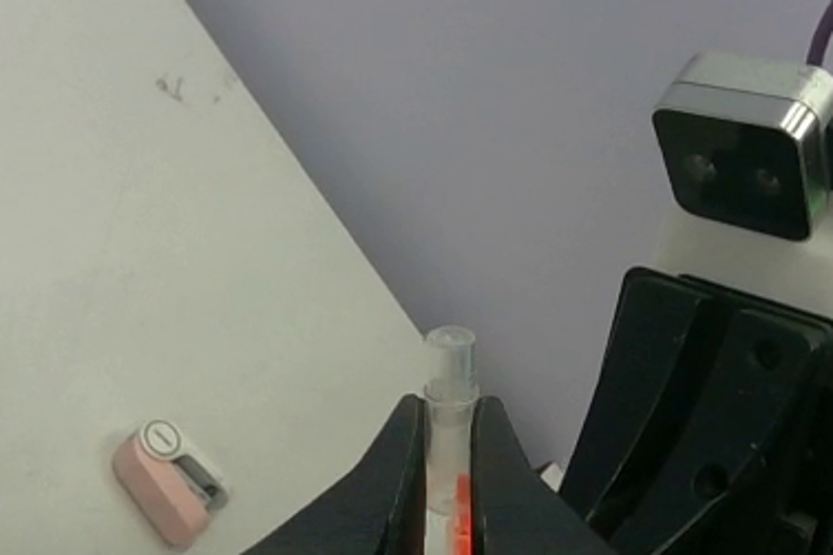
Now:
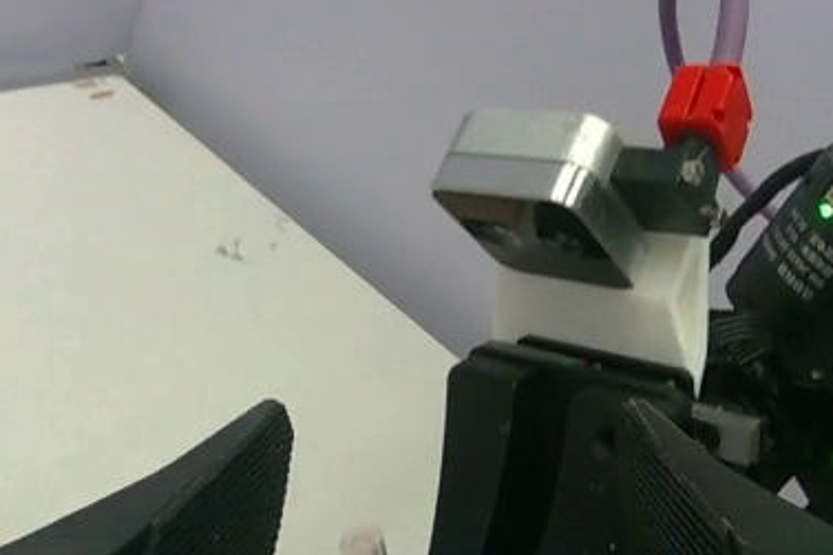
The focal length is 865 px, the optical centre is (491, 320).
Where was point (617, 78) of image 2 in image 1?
[628, 39]
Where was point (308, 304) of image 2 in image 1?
[241, 170]
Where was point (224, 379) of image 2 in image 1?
[139, 217]
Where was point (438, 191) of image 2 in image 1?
moved
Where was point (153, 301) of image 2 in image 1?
[78, 111]
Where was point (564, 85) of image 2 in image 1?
[572, 29]
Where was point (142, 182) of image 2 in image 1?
out of view
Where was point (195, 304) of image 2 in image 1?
[123, 129]
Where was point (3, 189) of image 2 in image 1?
out of view
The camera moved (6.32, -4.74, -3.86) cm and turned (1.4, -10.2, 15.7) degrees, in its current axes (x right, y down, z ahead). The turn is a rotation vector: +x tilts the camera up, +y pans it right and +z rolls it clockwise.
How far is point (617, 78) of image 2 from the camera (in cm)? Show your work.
Same point in image 1: (628, 39)
Lens distortion: small
With the camera's turn undone = (628, 39) rotated by (-1.4, 10.2, -15.7) degrees = (706, 4)
Disparity in x = 706 - 617 = 89 px
Pixels from centre = 706 - 491 = 215 px
Depth = (focal length * move right - pixels from centre * move ahead) / disparity = (865 * 6.32 - 215 * (-3.86)) / 89 = (5466.8 - (-829.9)) / 89 = 6296.7 / 89 = 70.7 cm
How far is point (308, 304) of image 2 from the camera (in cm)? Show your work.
Same point in image 1: (241, 170)
Lens distortion: small
With the camera's turn undone = (241, 170) rotated by (-1.4, 10.2, -15.7) degrees = (373, 246)
Disparity in x = 373 - 308 = 65 px
Pixels from centre = 373 - 491 = -118 px
Depth = (focal length * move right - pixels from centre * move ahead) / disparity = (865 * 6.32 - (-118) * (-3.86)) / 65 = (5466.8 - 455.48) / 65 = 5011.32 / 65 = 77.1 cm
